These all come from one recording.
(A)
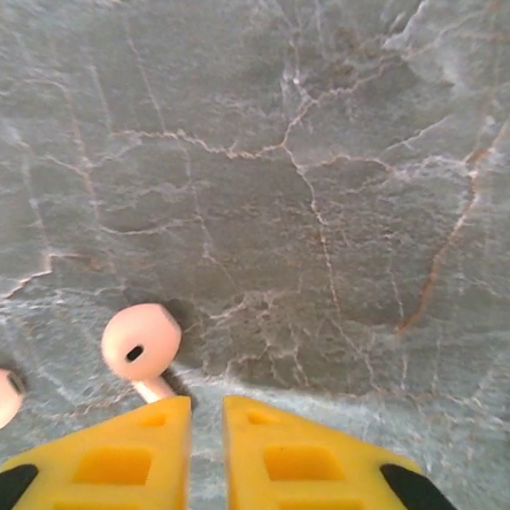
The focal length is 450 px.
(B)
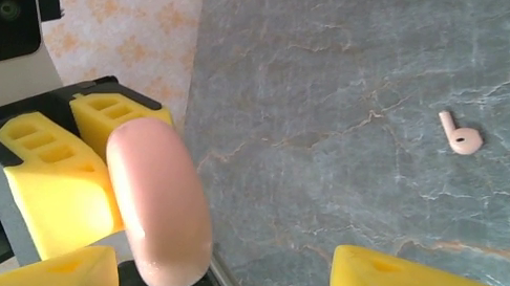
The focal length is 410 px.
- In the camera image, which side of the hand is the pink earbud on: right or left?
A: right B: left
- A
